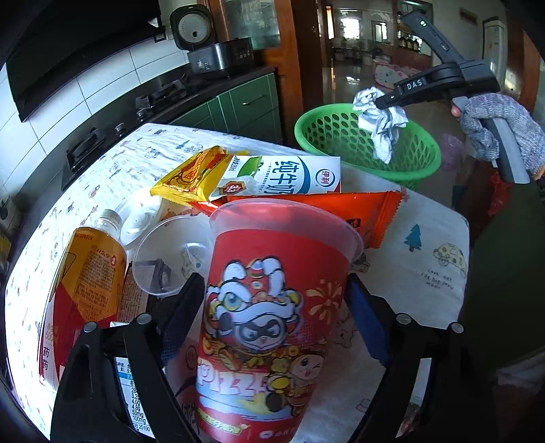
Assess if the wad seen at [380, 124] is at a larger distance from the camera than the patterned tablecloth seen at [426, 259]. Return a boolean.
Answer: true
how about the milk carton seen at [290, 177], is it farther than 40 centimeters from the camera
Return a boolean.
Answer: false
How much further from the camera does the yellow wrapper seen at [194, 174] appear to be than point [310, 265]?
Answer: 12.8 centimeters
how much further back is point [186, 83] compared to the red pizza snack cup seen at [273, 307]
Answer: 84.2 centimeters
